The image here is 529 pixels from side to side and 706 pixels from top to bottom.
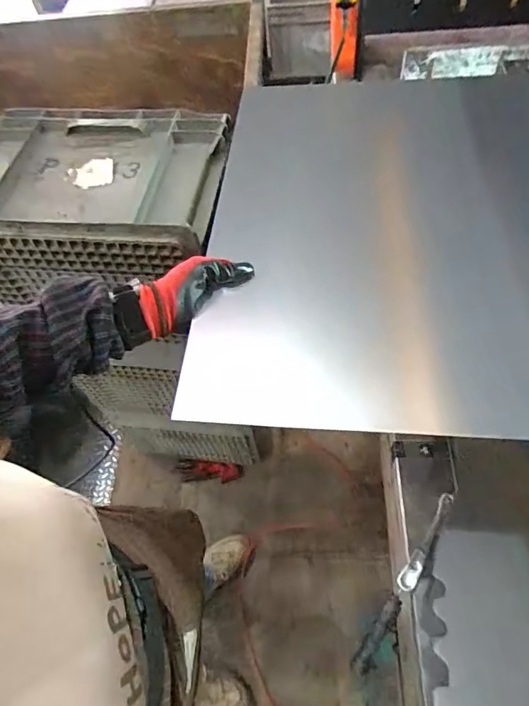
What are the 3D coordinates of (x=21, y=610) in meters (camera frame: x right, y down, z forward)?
(-0.124, 0.131, 0.232)

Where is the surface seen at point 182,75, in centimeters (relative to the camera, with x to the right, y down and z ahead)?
(-34.2, -115.9, 189.5)

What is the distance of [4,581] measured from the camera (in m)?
0.231

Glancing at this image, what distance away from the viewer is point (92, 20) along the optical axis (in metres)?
1.698

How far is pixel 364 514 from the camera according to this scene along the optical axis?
1.306 metres

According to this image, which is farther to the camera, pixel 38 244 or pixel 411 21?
pixel 411 21

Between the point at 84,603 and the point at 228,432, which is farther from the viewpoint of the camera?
the point at 228,432

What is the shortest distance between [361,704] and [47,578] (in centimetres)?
115.2

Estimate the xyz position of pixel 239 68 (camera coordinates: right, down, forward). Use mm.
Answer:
(-99, -1134, 1806)

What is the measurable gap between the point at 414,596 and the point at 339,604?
69.2cm

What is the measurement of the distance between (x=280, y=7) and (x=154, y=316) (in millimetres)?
1727

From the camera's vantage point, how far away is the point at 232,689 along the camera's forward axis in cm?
106.6

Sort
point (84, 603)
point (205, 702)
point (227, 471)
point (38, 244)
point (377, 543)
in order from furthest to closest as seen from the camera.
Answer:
point (227, 471) → point (377, 543) → point (205, 702) → point (38, 244) → point (84, 603)

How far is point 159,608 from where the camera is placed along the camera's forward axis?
410mm

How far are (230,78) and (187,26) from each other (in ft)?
0.780

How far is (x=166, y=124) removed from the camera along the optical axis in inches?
27.40

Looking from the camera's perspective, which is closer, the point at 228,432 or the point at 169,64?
the point at 228,432

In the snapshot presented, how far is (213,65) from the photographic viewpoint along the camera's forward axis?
72.93 inches

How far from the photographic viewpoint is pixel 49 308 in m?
0.435

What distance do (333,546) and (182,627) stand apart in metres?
0.928

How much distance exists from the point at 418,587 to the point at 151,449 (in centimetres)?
86.3

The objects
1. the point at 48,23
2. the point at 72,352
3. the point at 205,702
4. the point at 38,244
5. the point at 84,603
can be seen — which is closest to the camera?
the point at 84,603

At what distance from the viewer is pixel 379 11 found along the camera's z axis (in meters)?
1.244
